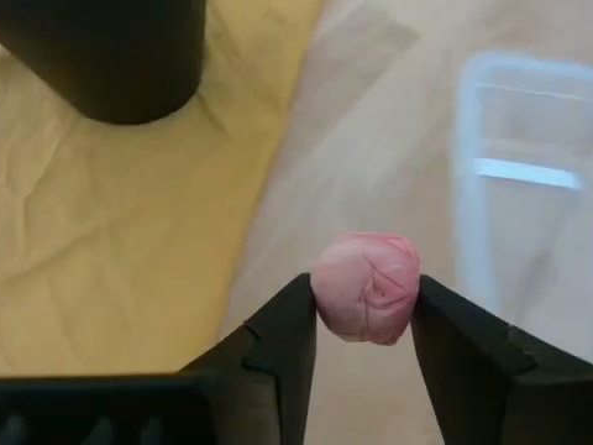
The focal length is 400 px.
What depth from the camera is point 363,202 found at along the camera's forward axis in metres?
0.222

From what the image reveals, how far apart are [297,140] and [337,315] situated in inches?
6.13

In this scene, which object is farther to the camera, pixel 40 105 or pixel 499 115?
pixel 499 115

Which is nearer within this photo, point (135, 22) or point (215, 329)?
point (135, 22)

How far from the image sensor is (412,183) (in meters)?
0.228

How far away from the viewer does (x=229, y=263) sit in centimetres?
19.9

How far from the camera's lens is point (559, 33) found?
285 mm

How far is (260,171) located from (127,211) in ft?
0.229

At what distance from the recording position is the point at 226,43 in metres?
0.252

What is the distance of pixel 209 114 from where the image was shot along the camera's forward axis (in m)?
0.234

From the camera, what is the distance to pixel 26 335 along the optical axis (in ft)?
0.598

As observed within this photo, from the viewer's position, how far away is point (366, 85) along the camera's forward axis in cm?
25.3

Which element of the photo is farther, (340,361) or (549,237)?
(549,237)

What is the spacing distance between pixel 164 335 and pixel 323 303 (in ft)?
0.371

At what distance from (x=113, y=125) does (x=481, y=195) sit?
212mm

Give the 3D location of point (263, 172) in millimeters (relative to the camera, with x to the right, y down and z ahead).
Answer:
(-17, -27, 220)

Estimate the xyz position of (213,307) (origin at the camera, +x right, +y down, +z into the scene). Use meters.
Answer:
(-0.039, 0.040, 0.190)

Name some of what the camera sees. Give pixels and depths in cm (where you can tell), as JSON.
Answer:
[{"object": "black pot", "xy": [105, 56], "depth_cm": 17.2}, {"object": "yellow cloth", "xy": [94, 247], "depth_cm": 20.0}, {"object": "clear tupperware", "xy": [575, 211]}]
